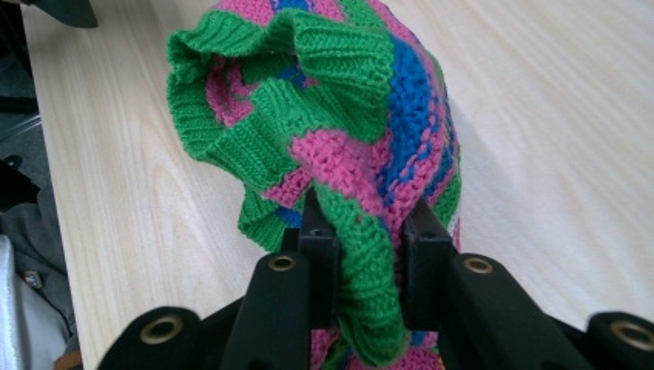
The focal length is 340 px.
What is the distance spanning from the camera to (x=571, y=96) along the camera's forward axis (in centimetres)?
17.9

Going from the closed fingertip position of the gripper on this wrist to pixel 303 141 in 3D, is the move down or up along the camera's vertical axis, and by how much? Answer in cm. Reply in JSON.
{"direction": "up", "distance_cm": 1.7}

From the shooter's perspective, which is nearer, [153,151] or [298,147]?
[298,147]

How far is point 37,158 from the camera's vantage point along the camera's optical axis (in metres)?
1.074

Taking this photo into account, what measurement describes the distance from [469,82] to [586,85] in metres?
0.060

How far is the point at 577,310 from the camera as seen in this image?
0.144 m

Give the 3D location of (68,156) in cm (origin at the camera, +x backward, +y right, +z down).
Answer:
(-22.3, -17.3, -1.9)

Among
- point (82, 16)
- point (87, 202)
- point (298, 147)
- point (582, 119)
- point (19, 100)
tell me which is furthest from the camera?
point (19, 100)

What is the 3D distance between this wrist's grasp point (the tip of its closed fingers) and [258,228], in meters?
0.043

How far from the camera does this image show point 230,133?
0.097 m

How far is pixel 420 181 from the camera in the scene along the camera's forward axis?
8.4 cm

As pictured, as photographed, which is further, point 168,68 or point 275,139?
point 168,68

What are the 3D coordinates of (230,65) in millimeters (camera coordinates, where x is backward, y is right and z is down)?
(-125, -36, -45)

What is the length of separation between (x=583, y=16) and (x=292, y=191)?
211mm

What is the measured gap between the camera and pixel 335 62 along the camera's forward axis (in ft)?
0.266

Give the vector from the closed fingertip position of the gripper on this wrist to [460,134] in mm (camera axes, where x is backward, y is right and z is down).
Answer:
(-70, 64, -34)

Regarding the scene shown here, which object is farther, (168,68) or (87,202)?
(168,68)

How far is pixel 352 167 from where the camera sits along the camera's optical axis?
78 mm

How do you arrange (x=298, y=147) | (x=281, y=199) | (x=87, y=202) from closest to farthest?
(x=298, y=147) < (x=281, y=199) < (x=87, y=202)

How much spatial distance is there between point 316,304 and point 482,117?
0.154m

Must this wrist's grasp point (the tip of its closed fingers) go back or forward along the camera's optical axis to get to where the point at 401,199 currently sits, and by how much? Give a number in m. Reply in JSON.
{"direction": "back", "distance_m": 0.029}

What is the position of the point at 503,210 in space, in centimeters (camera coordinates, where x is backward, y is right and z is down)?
(-16.4, 8.7, 1.3)

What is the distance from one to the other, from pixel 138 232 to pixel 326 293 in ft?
0.531

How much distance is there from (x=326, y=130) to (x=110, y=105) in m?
0.219

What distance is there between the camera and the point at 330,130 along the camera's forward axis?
0.082 m

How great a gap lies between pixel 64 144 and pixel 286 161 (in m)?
0.210

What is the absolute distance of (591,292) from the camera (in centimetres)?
14.5
